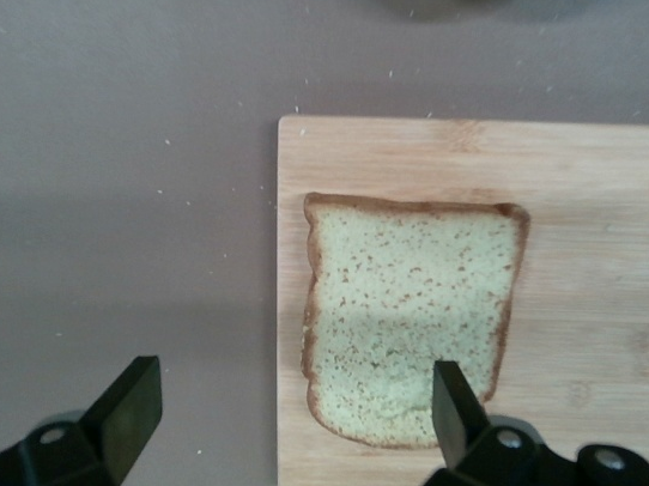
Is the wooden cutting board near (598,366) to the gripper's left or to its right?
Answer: Right.
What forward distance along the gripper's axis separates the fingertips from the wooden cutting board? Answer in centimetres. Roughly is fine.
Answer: Approximately 10 centimeters.
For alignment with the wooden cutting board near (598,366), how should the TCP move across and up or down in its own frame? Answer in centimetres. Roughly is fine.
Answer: 17 centimeters right, then 5 centimeters down.
